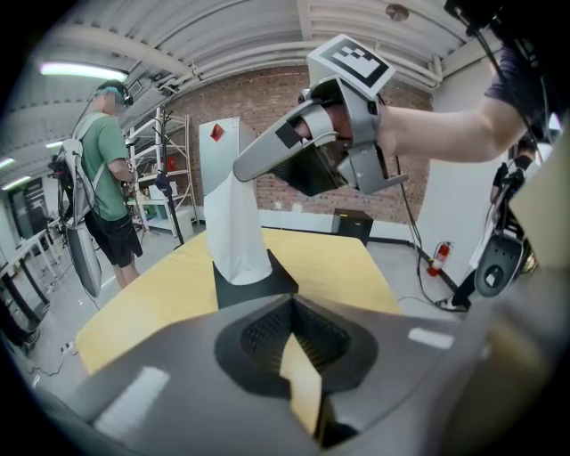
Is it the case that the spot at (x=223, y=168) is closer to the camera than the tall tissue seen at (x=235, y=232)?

Nope.

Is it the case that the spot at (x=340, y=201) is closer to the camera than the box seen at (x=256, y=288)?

Nope.

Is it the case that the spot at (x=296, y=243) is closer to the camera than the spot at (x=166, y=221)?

Yep.

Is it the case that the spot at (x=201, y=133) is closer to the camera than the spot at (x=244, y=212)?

Nope.

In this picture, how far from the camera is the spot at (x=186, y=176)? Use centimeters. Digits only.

200

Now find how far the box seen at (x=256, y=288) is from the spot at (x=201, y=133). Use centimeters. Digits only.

176

